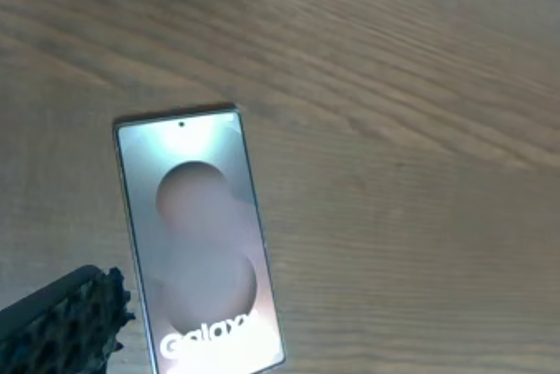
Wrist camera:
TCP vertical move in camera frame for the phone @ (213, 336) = down
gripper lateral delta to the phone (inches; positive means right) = -3
